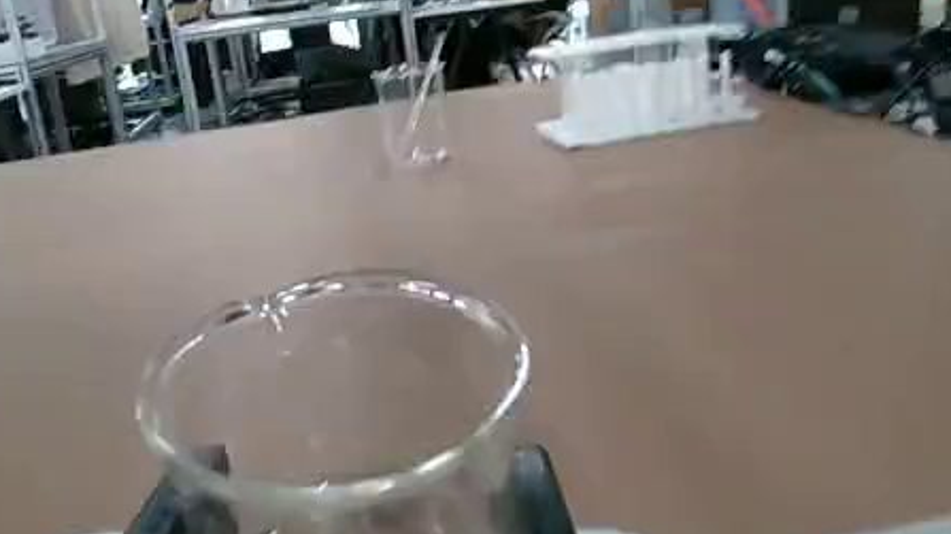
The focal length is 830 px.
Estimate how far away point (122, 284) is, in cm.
61.9
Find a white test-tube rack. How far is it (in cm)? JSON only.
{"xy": [641, 84], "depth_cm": 87.1}
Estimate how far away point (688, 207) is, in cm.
62.5
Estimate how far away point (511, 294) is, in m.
0.509
